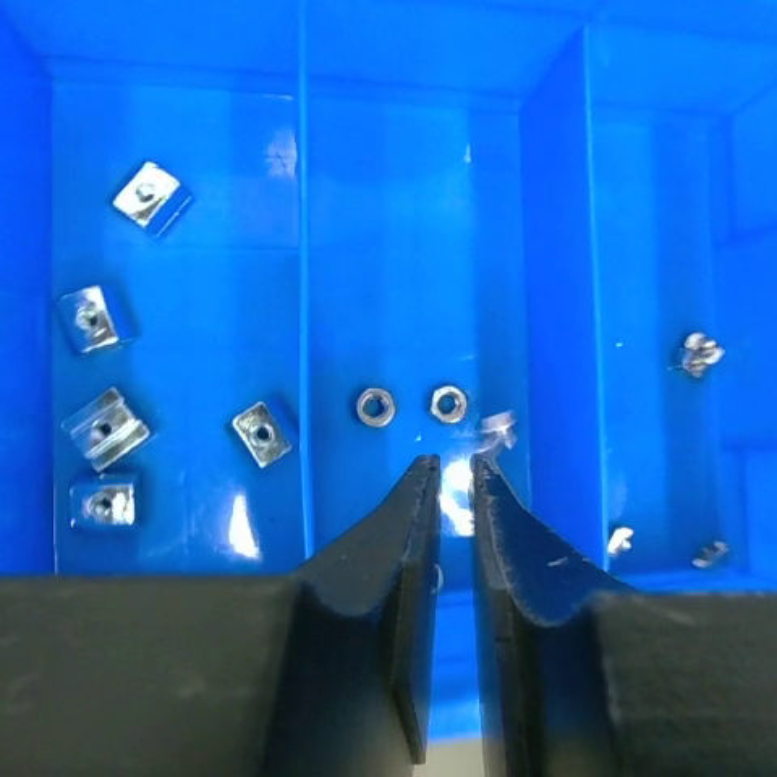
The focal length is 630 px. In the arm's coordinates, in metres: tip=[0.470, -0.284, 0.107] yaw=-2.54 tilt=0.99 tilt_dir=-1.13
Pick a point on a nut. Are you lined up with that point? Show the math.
Nut: pixel (449, 405)
Spot straight below the gripper: (401, 465)
Offset right in the picture: about 0.017 m
Offset up in the picture: about 0.021 m
Picture right, in the arm's axes = (cos(yaw), sin(yaw)) = (cos(-2.54), sin(-2.54)) = (-0.824, -0.566)
Picture up, in the arm's axes = (-sin(yaw), cos(yaw)) = (0.566, -0.824)
Move = offset right * picture right + offset up * picture up = 0.017 * (-0.824, -0.566) + 0.021 * (0.566, -0.824) = (-0.002, -0.027) m
Goal = tip + move = (0.470, -0.284) + (-0.002, -0.027) = (0.468, -0.311) m
Distance to move = sqrt((-0.002)^2 + (-0.027)^2) = 0.027 m
Lined up (within 0.02 m)? 0.027 >= 0.02, so no
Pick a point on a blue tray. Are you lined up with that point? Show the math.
Blue tray: pixel (499, 201)
Spot straight below the gripper: (401, 465)
Offset right in the picture: about 0.035 m
Offset up in the picture: about 0.097 m
Picture right, in the arm's axes = (cos(yaw), sin(yaw)) = (cos(-2.54), sin(-2.54)) = (-0.824, -0.566)
Picture up, in the arm's axes = (-sin(yaw), cos(yaw)) = (0.566, -0.824)
Move = offset right * picture right + offset up * picture up = 0.035 * (-0.824, -0.566) + 0.097 * (0.566, -0.824) = (0.026, -0.100) m
Goal = tip + move = (0.470, -0.284) + (0.026, -0.100) = (0.496, -0.384) m
Distance to move = sqrt(0.026^2 + (-0.100)^2) = 0.103 m
Lined up (within 0.02 m)? 0.103 >= 0.02, so no
